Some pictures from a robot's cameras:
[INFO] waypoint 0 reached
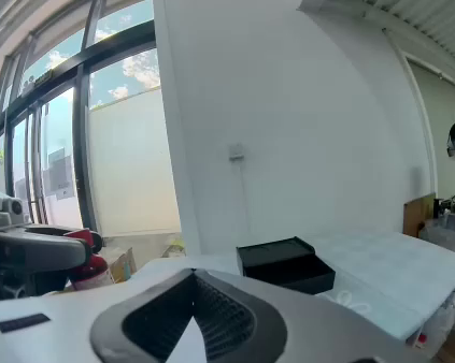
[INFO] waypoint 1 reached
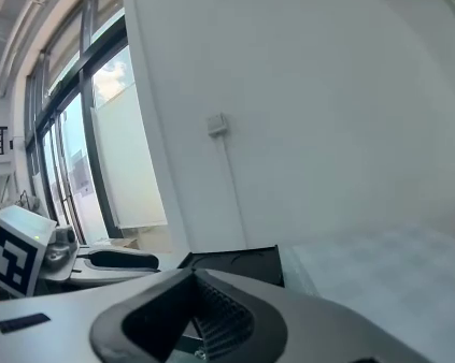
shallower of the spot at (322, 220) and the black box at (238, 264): the black box at (238, 264)
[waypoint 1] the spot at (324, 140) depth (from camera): 0.61 m
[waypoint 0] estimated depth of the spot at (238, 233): 0.91 m
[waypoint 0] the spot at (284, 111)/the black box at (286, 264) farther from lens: the spot at (284, 111)
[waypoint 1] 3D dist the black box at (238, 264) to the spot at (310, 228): 0.43 m
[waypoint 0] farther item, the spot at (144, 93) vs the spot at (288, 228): the spot at (144, 93)
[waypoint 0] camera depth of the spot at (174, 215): 1.19 m
